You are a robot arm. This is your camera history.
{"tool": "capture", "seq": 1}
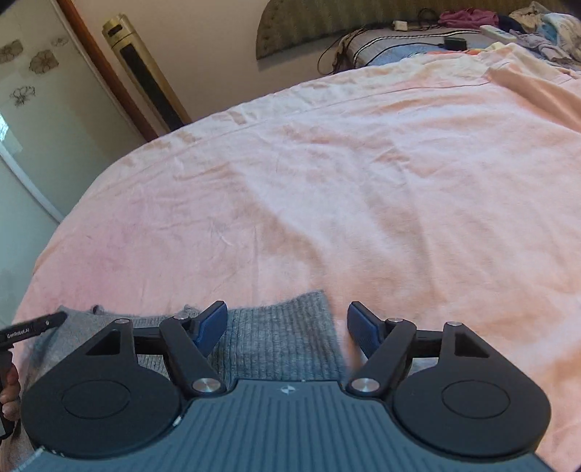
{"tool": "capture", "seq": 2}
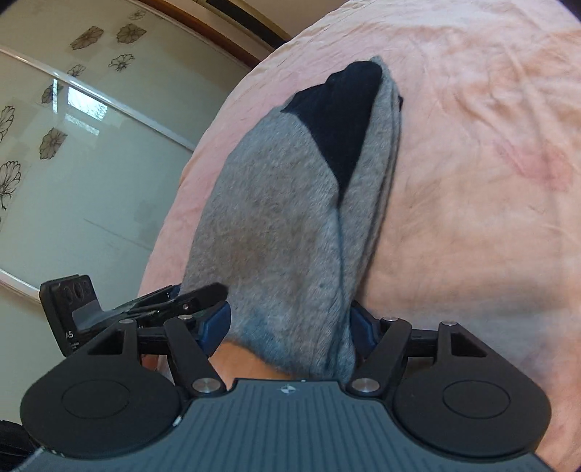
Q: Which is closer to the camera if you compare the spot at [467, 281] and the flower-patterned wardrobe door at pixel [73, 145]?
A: The spot at [467, 281].
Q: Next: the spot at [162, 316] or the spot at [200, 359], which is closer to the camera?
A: The spot at [200, 359].
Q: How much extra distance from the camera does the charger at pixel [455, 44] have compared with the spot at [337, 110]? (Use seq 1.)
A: 13.5 centimetres.
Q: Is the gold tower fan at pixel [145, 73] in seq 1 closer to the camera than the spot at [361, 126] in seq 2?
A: No.
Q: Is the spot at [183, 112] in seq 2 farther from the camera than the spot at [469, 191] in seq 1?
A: Yes.
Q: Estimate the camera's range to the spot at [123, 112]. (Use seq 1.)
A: 119.0 centimetres.
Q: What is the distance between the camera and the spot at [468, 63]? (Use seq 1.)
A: 30.1 centimetres.
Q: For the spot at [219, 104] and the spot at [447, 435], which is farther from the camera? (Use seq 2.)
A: The spot at [219, 104].
